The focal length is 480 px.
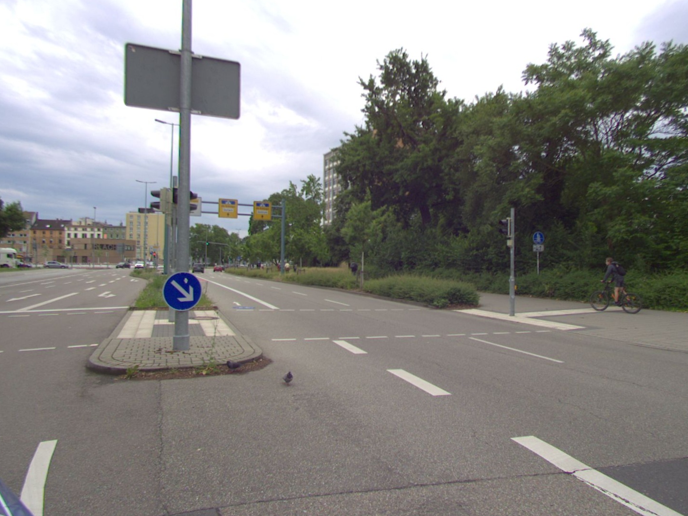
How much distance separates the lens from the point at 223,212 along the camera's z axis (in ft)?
149

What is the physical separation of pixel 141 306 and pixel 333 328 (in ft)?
20.3

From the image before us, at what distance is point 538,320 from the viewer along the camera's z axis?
14.3 metres

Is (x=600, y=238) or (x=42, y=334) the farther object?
(x=600, y=238)

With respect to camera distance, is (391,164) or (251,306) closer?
(251,306)

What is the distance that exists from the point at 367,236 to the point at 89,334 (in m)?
18.9

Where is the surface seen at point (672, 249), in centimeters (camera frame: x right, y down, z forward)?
(1267, -32, 1767)

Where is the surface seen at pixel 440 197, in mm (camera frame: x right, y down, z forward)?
(8466, -5132, 41045)

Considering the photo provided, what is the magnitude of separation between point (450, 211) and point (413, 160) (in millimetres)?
12238

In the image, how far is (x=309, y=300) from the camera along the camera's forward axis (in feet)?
70.8

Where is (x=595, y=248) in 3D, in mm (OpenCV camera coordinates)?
(11338, -416, 20808)

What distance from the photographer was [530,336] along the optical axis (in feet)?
37.2

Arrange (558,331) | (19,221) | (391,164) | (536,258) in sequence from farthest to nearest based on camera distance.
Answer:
1. (19,221)
2. (391,164)
3. (536,258)
4. (558,331)

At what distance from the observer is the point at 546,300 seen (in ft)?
67.9

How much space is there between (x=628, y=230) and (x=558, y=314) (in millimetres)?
5228

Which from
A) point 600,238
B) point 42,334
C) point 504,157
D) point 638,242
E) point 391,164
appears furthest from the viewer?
point 391,164

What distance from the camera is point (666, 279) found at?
16584 millimetres

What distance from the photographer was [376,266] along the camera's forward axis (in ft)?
139

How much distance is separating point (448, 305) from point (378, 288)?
5.73m

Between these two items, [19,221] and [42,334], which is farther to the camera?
[19,221]

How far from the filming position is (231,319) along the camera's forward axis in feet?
42.6

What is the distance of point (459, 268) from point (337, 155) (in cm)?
1443

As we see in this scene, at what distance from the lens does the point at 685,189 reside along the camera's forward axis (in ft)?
64.3
